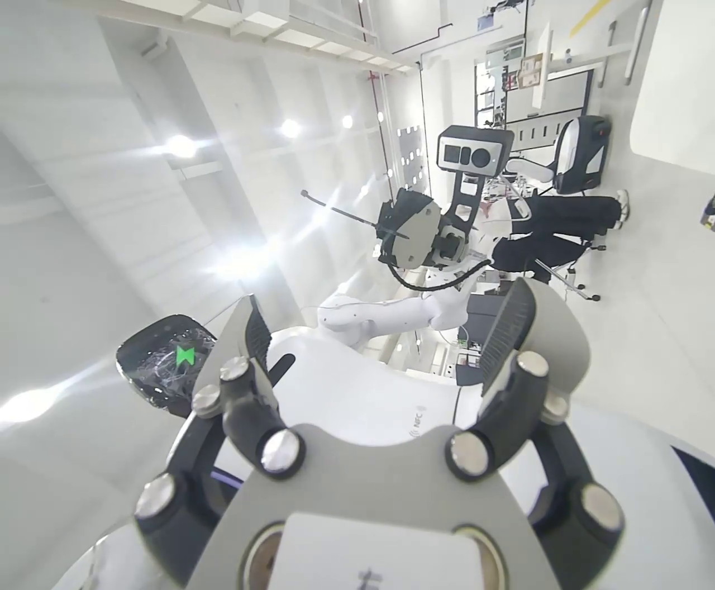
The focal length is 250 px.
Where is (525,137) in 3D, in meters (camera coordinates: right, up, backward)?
(1.790, 1.700, -3.041)

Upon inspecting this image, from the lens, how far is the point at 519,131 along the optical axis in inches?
119.55

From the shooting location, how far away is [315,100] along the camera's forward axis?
5.91m

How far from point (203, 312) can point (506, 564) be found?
602.0cm

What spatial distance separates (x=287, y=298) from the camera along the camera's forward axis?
5596 millimetres

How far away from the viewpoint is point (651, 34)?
1.66 m

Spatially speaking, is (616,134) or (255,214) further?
(255,214)

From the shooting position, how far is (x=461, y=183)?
0.29 meters

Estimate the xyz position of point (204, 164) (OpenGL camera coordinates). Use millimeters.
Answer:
(-3317, 2113, -4710)

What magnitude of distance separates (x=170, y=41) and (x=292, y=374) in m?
6.37

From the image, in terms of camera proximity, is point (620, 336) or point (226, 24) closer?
point (620, 336)

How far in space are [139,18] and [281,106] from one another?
2.22 meters

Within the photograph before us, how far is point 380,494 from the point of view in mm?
52

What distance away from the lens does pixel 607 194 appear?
2.23 m

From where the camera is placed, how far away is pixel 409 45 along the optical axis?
6091 millimetres

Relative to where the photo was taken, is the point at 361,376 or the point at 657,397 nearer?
the point at 361,376

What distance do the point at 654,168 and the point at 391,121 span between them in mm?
7005

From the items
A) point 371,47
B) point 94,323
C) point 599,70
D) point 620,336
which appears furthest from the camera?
point 371,47

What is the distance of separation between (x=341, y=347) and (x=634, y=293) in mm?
2308

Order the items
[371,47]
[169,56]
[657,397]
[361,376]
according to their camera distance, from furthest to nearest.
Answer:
[371,47], [169,56], [657,397], [361,376]

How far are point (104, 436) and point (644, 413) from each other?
6.24 metres

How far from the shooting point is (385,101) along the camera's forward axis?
23.373ft

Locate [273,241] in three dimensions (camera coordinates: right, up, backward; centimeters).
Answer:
(-226.0, 75.1, -533.2)
